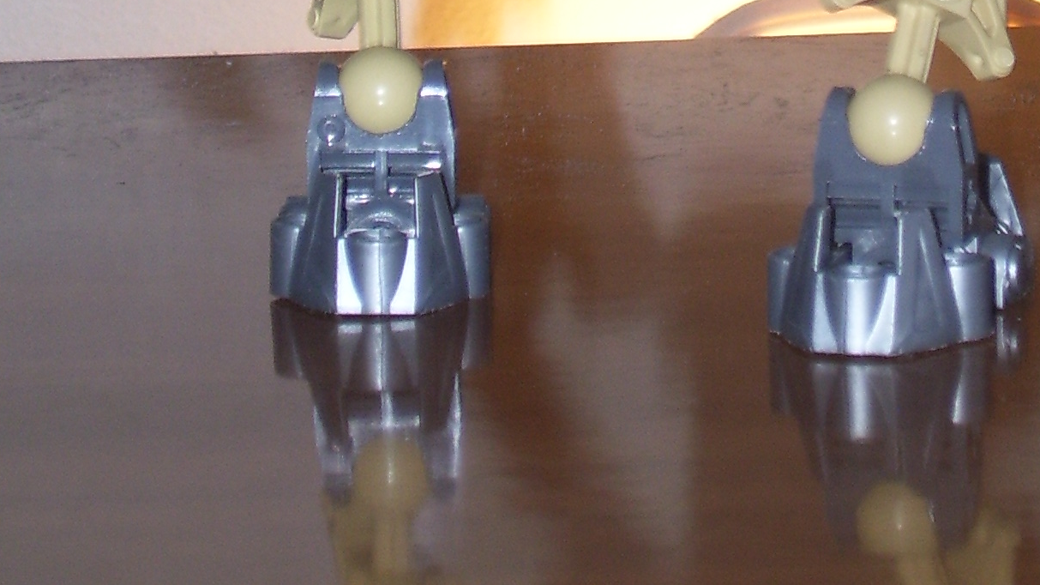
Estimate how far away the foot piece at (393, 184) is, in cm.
59.7
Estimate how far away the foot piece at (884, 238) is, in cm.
56.9
